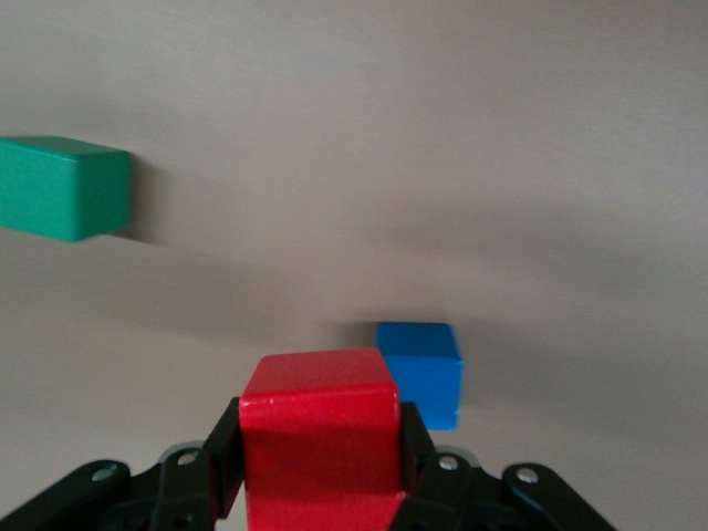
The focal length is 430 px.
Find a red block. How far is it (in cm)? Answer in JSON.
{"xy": [321, 412], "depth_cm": 13.3}
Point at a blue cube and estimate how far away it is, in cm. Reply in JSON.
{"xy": [422, 353], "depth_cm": 24.5}
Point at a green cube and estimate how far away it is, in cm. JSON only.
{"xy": [64, 187], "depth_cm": 22.4}
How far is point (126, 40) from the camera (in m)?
0.25
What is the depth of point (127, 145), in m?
0.27
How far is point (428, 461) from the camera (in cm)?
11.5
